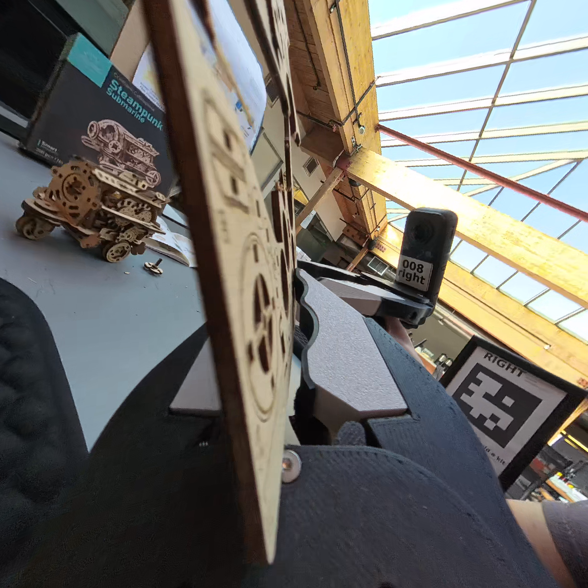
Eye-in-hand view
Along the viewing direction, how far away is point 581,119? (in centimeters)
435.0

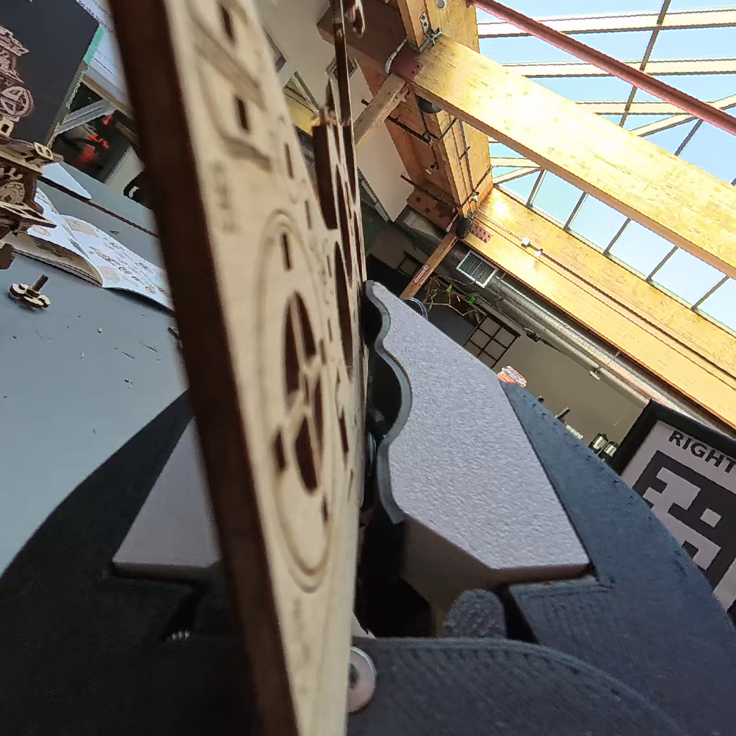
Along the viewing direction, how far away is the laser-cut wooden sheet at pixel 257,255? (in centimeters)
4.3

